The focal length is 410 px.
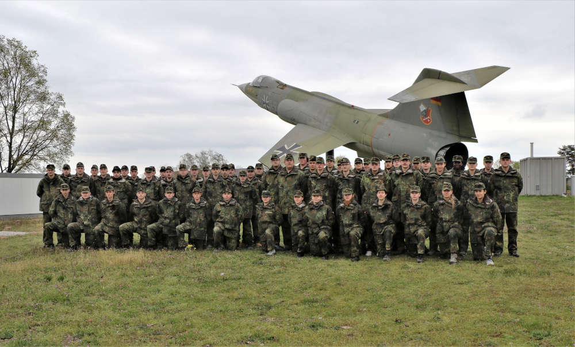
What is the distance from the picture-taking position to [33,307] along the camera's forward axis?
20.8 ft

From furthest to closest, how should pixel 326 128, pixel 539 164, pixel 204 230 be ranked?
1. pixel 539 164
2. pixel 326 128
3. pixel 204 230

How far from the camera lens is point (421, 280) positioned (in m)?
7.18

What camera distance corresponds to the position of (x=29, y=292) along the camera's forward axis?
6.93 metres

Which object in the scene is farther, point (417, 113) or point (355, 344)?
point (417, 113)

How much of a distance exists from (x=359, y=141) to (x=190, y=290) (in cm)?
961

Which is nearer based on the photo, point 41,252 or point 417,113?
point 41,252

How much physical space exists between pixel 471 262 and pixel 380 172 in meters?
2.76

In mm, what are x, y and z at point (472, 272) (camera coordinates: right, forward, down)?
(3375, 7523, 1800)

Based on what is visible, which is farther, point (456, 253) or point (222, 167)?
point (222, 167)

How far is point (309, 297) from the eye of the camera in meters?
6.48

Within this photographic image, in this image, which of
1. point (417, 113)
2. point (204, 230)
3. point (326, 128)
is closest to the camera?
point (204, 230)

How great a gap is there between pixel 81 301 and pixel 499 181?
8472 millimetres

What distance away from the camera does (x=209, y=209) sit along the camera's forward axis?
10375 mm

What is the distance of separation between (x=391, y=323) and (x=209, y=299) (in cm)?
284

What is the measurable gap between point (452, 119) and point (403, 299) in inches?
292

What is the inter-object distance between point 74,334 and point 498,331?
213 inches

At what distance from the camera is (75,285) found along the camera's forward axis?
7.26 m

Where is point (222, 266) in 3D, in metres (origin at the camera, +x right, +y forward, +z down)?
(-1.30, 8.26, 1.87)

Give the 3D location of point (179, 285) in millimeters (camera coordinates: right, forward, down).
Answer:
(-1884, 7199, 1964)

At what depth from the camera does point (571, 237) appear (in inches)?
436

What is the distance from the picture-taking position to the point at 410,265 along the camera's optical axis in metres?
8.14

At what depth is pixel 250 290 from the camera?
22.6 ft
